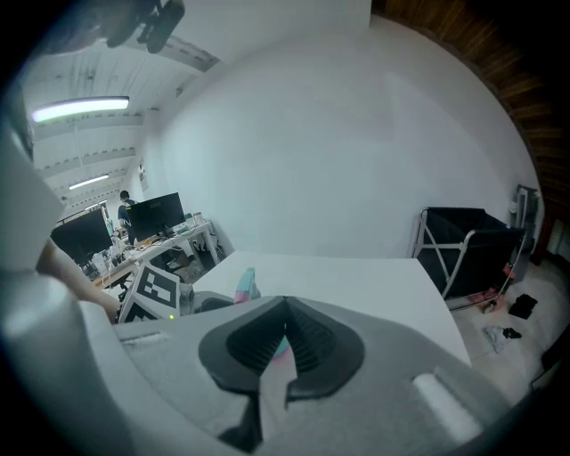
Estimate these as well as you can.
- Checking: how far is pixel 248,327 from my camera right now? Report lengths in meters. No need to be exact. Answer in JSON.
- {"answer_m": 0.07}
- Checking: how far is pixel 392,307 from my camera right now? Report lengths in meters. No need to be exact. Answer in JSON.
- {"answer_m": 0.25}
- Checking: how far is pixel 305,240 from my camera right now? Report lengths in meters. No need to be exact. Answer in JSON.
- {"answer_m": 1.29}
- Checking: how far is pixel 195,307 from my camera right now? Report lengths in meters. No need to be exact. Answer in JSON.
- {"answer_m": 0.17}
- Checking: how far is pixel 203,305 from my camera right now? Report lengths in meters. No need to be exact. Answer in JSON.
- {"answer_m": 0.19}
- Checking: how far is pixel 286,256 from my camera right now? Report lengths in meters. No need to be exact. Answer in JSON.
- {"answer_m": 0.57}
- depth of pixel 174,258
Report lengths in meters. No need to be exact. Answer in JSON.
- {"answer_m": 1.48}
